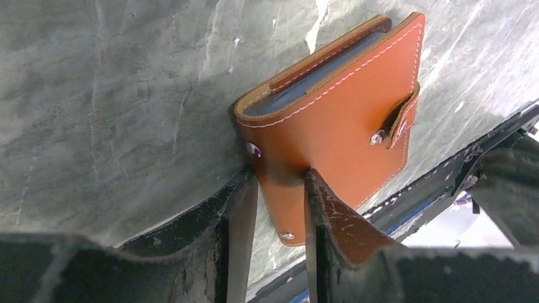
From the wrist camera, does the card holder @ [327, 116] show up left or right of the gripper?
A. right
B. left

A

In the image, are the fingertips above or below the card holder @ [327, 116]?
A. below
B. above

A

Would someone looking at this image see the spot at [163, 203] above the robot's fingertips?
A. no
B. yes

A

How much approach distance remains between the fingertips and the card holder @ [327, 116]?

0.3 in

